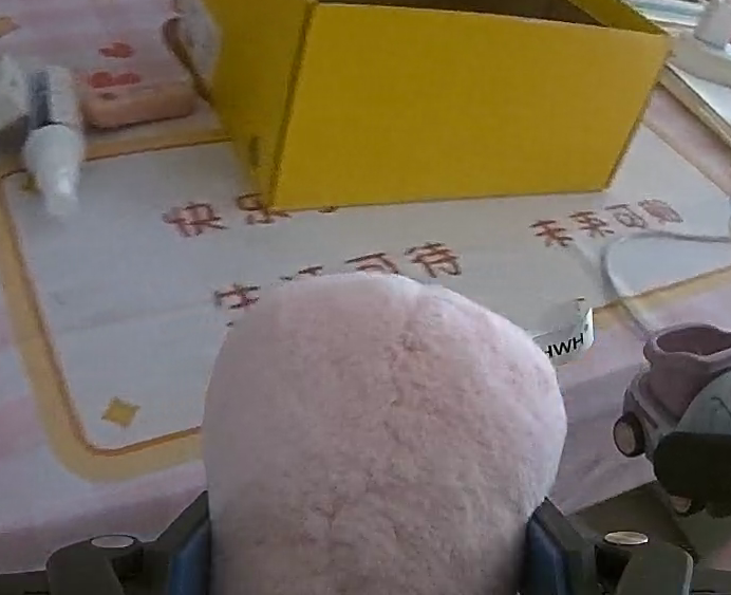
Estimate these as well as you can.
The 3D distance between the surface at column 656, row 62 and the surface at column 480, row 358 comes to 385 mm.
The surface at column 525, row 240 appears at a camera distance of 443 mm.
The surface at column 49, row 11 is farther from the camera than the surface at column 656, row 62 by 93 mm.
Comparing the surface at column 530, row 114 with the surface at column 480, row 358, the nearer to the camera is the surface at column 480, row 358.
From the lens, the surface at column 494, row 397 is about 124 mm away.
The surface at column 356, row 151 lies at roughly 400 mm from the camera.
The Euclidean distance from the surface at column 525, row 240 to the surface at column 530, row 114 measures 72 mm.
